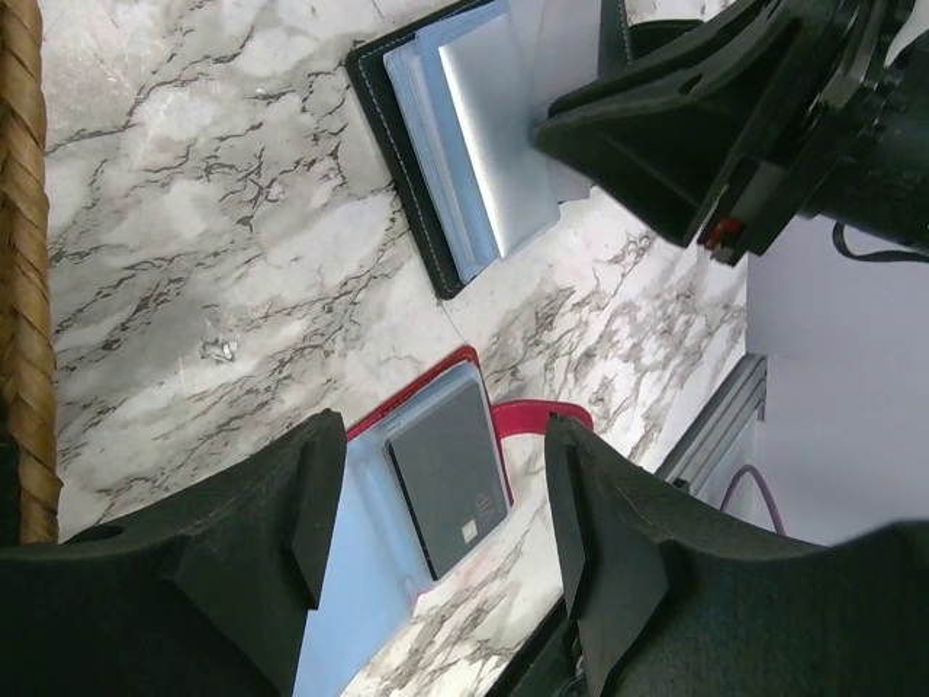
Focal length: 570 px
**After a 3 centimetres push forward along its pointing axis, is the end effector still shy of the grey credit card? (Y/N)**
Y.

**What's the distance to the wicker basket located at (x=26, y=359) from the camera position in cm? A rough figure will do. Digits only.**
10

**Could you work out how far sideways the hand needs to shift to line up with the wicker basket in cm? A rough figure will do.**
7 left

